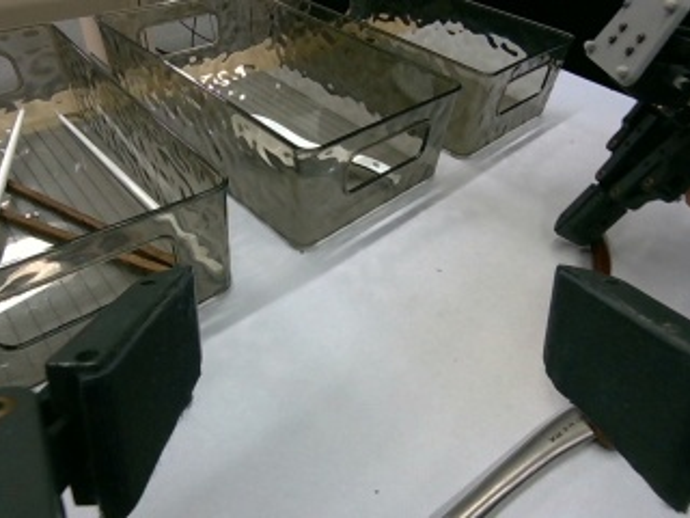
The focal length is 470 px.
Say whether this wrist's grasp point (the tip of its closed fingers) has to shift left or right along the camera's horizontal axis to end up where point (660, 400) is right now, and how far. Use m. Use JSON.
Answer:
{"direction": "right", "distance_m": 0.039}

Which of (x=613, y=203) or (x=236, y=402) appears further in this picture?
(x=613, y=203)

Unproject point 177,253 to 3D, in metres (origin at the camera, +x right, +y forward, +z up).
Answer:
(-0.084, 0.232, 0.003)

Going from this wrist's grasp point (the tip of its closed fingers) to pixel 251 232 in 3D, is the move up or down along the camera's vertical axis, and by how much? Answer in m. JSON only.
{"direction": "up", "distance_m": 0.026}

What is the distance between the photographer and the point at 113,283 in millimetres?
270

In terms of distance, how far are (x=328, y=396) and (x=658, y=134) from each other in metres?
0.257

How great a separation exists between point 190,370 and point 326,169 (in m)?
0.198

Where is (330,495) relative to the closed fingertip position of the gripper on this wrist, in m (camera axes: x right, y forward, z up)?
(-0.014, 0.088, -0.095)

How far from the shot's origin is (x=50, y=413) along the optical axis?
0.064 metres

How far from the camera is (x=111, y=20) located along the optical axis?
37.8 cm

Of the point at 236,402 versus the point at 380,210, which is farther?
the point at 380,210

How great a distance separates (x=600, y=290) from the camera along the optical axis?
3.21 inches

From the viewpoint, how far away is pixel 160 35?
0.419 m

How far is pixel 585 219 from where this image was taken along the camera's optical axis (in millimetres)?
317

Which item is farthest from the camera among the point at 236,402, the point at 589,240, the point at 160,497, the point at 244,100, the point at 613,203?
the point at 244,100

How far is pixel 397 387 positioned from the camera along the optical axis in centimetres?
24.4

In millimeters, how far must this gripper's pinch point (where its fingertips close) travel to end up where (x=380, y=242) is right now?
210

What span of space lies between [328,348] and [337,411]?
3.7 cm

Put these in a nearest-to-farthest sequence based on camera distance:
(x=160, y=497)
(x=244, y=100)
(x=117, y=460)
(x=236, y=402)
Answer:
(x=117, y=460), (x=160, y=497), (x=236, y=402), (x=244, y=100)

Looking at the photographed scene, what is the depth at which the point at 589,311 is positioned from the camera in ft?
0.269

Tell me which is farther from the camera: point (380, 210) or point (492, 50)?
point (492, 50)

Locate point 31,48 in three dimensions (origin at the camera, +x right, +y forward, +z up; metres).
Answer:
(-0.239, 0.350, 0.161)

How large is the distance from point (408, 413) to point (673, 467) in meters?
0.174

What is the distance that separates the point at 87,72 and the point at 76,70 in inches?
1.08

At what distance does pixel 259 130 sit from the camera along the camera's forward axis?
273mm

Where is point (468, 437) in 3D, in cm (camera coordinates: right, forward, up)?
(6.0, 22.8, -8.7)

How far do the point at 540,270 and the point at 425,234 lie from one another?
80mm
